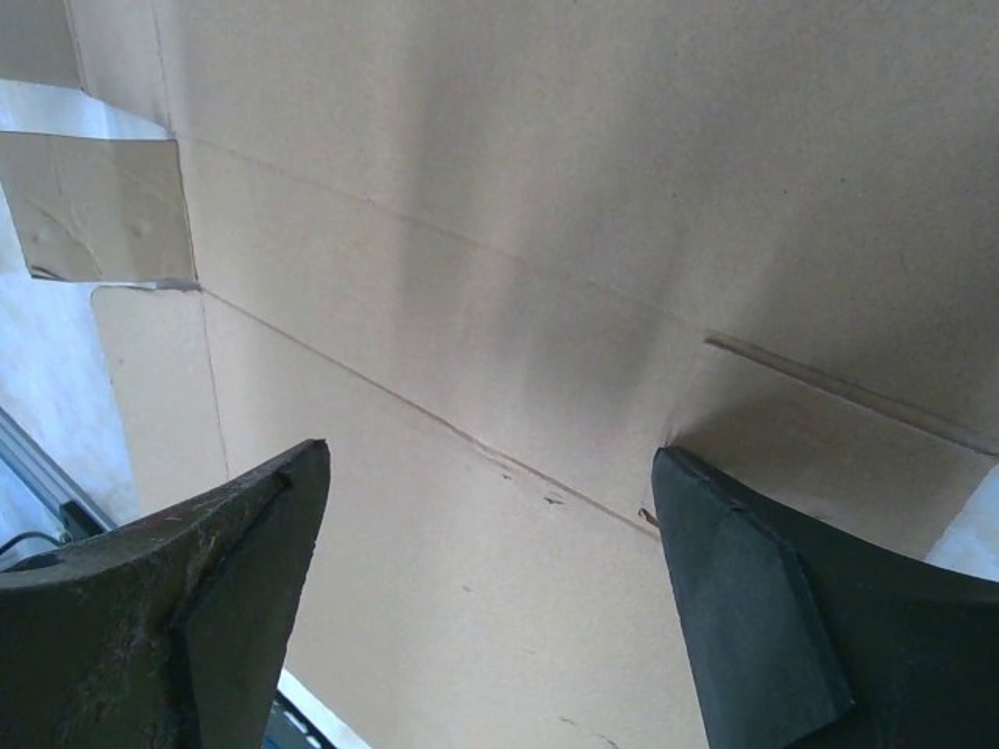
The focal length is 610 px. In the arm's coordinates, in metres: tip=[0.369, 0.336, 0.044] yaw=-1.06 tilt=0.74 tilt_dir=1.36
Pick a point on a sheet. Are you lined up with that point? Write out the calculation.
Sheet: pixel (515, 281)
Where the gripper would land if lowered vertically: (541, 419)
Gap right in the picture ≈ -0.008 m
Gap up in the picture ≈ 0.039 m
Picture right, in the arm's axes = (cos(yaw), sin(yaw)) = (cos(-1.06), sin(-1.06)) = (0.489, -0.872)
Picture up, in the arm's axes = (-sin(yaw), cos(yaw)) = (0.872, 0.489)
Move = gap right × picture right + gap up × picture up = -0.008 × (0.489, -0.872) + 0.039 × (0.872, 0.489) = (0.030, 0.026) m
Goal = tip + move = (0.369, 0.336) + (0.030, 0.026) = (0.399, 0.362) m
Distance to move = √(0.030² + 0.026²) = 0.040 m
Lined up (within 0.02 m)? 0.040 ≥ 0.02, so no
